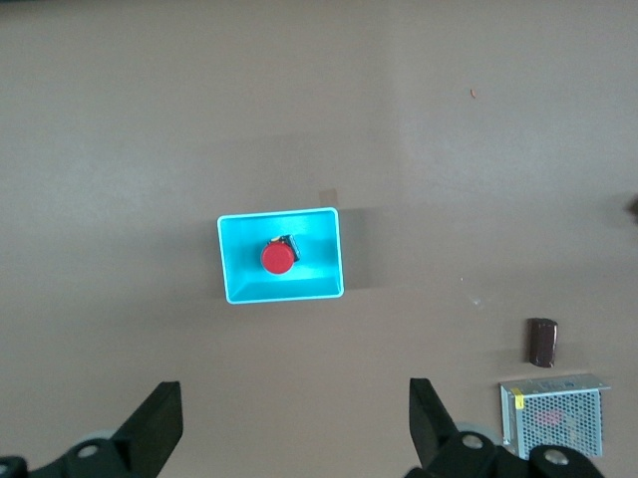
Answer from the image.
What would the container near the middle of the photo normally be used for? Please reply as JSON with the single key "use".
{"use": "holding or sorting small items"}
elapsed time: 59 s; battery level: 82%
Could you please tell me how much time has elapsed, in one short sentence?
The elapsed time is 59 seconds.
is the spot at (x=517, y=65) closer than 30 in to the camera
yes
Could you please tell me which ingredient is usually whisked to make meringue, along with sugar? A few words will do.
Egg whites
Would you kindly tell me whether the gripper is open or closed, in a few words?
It is open.
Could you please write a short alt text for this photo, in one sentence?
A bright blue tray with a red-topped object inside sits on a plain greyish surface, seen from above.
